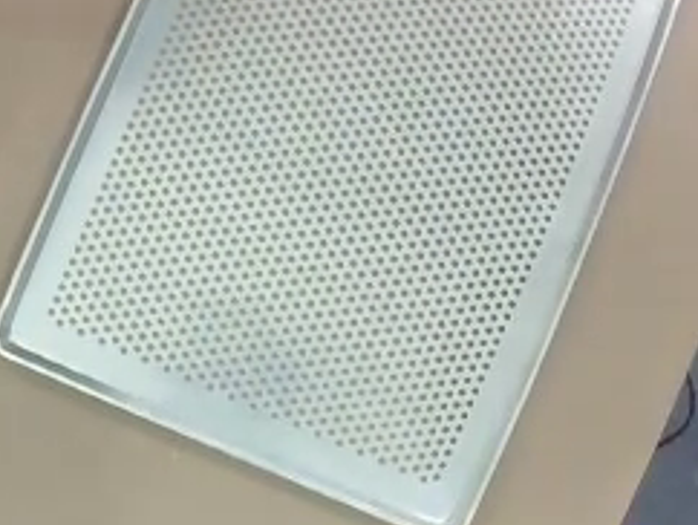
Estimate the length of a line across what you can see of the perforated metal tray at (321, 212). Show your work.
True size ≈ 30.8 cm
Opposite edges: (115, 47), (584, 249)
Apparent size = sqrt((584 - 115)^2 + (249 - 47)^2) = 511 px
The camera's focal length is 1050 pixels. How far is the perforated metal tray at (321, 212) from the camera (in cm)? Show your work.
Distance = focal length * true size / apparent size = 1050 * 30.8 / 511 = 63.3 cm
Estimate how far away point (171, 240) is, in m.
0.613
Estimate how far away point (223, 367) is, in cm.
61.7
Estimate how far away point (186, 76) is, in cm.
60.6
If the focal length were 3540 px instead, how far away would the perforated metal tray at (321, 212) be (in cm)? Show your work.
Distance = focal length * true size / apparent size = 3540 * 30.8 / 511 = 213.4 cm
